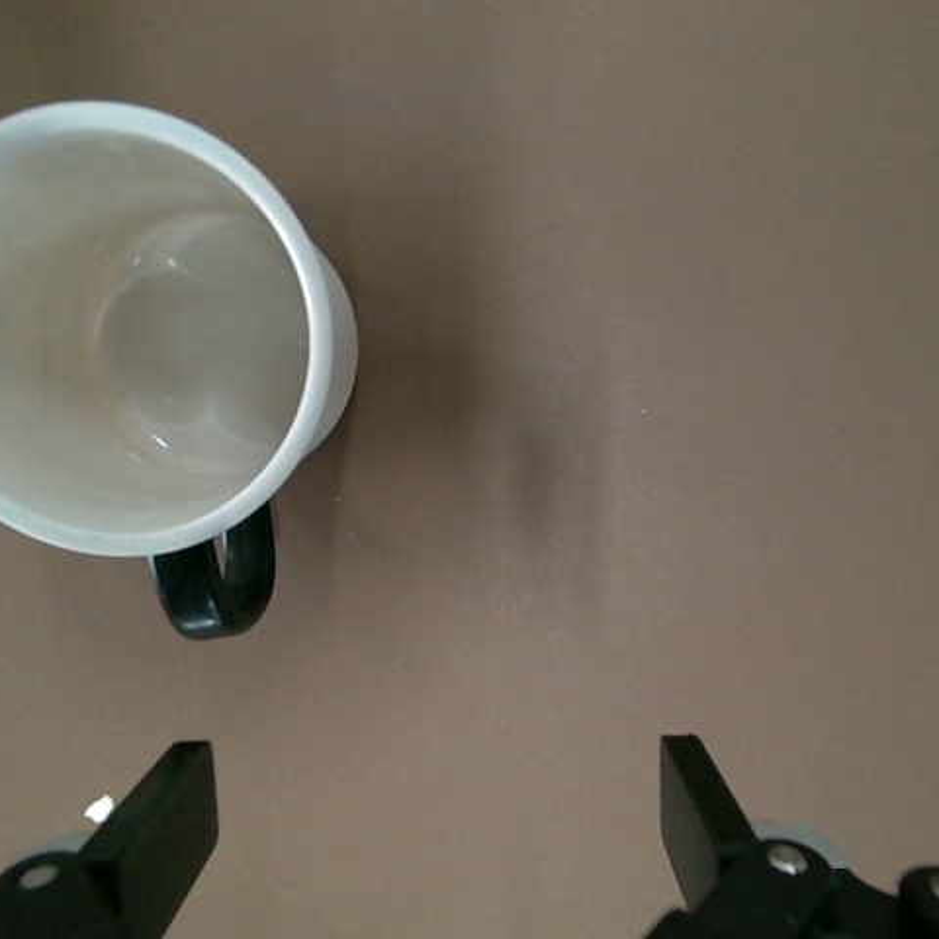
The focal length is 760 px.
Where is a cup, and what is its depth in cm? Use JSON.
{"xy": [118, 323], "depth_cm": 24.3}
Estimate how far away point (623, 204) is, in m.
0.24
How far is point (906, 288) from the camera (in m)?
0.25
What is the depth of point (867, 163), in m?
0.25
